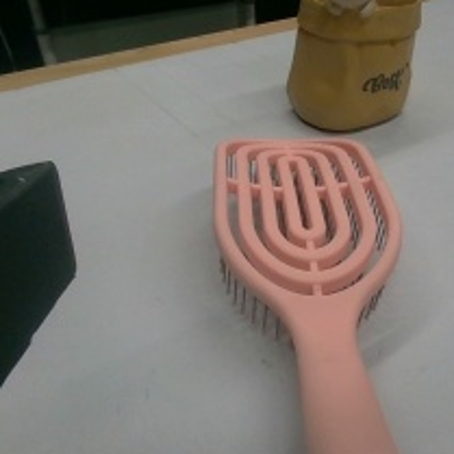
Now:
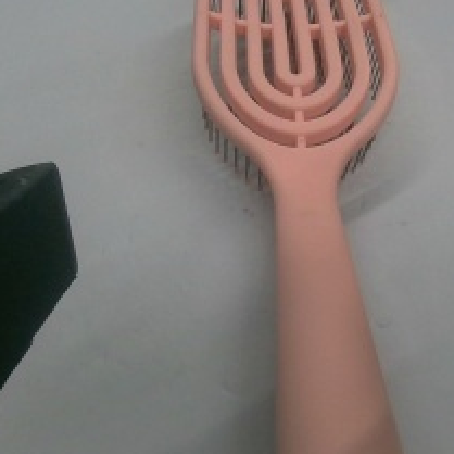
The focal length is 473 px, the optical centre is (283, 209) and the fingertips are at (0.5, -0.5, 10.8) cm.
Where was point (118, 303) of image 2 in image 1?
out of view
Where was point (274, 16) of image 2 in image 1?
[284, 180]
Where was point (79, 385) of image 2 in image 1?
out of view
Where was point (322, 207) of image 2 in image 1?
[343, 351]
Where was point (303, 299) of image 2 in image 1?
[338, 449]
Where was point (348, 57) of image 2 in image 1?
[353, 213]
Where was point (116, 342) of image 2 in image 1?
out of view
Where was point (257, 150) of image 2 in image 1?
[276, 298]
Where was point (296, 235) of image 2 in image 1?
[320, 381]
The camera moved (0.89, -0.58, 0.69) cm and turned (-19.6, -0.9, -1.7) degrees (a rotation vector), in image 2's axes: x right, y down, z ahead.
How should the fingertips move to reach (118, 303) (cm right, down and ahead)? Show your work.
Same point in image 1: out of view, so can't triangulate
Estimated depth: about 15.0 cm
Right of the camera = (x - centre x) * depth / focal length = (118 - 283) * 15.0 / 473 = -5.2 cm
Down from the camera = (y - centre y) * depth / focal length = (303 - 209) * 15.0 / 473 = 3.0 cm
From the fingertips = (right, down, depth) - fingertips = (-5.2, 3.0, 15.0) - (0.5, -0.5, 10.8) = (-5.7, 3.5, 4.2) cm
Is that point where the fingertips would close? no
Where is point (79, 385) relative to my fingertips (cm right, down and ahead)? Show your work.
Same point in image 1: out of view, so can't triangulate
Estimated depth: about 13.5 cm
Right of the camera = (x - centre x) * depth / focal length = (79 - 283) * 13.5 / 473 = -5.8 cm
Down from the camera = (y - centre y) * depth / focal length = (385 - 209) * 13.5 / 473 = 5.0 cm
From the fingertips = (right, down, depth) - fingertips = (-5.8, 5.0, 13.5) - (0.5, -0.5, 10.8) = (-6.3, 5.5, 2.7) cm
Is that point where the fingertips would close? no
